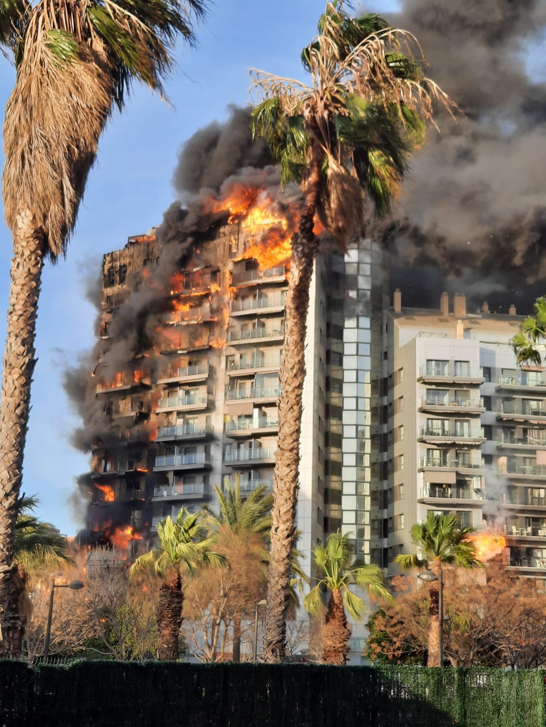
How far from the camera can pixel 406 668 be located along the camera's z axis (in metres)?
22.3

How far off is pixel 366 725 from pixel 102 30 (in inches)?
627

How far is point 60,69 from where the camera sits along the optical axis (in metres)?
17.7

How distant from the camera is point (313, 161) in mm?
24844

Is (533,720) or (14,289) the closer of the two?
(14,289)

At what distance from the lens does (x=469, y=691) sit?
23.5 meters

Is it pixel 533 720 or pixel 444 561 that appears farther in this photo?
pixel 444 561

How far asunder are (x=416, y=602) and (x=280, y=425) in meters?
34.2

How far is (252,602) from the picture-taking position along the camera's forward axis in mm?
56094

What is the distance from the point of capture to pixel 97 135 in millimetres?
18391

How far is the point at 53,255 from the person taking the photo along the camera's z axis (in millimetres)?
18219

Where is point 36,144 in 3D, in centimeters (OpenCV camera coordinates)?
(-454, -420, 1792)

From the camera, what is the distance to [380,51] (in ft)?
79.0

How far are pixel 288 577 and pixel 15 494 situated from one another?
768cm

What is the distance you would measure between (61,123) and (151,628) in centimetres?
4269

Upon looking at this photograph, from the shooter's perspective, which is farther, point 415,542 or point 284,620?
point 415,542

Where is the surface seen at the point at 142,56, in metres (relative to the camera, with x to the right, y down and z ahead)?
(-2.61, -6.16, 18.70)

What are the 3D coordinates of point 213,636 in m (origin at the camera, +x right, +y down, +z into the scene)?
(-3.34, 15.34, 52.41)

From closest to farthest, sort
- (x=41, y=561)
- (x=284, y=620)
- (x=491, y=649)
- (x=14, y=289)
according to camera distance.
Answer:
(x=14, y=289), (x=284, y=620), (x=41, y=561), (x=491, y=649)

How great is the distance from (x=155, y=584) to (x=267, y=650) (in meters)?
40.2

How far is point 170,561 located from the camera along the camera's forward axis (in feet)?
120

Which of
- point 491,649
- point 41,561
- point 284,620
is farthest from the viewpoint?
point 491,649

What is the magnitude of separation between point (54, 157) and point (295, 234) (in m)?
8.24
